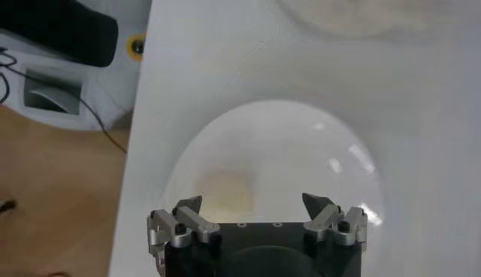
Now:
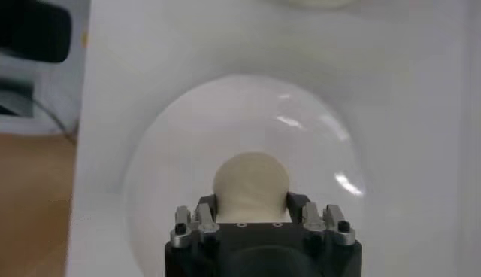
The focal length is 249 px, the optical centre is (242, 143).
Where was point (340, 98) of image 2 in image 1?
[368, 130]
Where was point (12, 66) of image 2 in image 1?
[66, 68]
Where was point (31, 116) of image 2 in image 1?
[77, 113]
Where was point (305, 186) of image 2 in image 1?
hidden
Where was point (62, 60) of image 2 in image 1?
[108, 65]
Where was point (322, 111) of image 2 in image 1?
[350, 142]
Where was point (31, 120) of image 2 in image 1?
[76, 116]
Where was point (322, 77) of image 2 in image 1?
[352, 108]
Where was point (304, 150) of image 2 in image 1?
[330, 177]
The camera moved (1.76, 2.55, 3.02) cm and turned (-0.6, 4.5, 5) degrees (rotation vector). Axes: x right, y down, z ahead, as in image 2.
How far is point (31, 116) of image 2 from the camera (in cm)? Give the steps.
In image 1: (77, 113)
Lens distortion: small
Without the rotation = (77, 113) rotated by (0.6, -4.5, -5) degrees = (45, 125)
Parallax in x = 45 - 31 = 14 px
Pixels from centre = 45 - 242 = -197 px
Depth = (focal length · move right - pixels from centre · move ahead) / parallax = (249 · 1.76 - (-197) · 3.02) / 14 = (438.24 - (-594.94)) / 14 = 1033.18 / 14 = 73.8 cm
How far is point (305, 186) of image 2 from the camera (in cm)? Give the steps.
In image 1: hidden, so can't triangulate
Depth by eye ≈ 34.6 cm
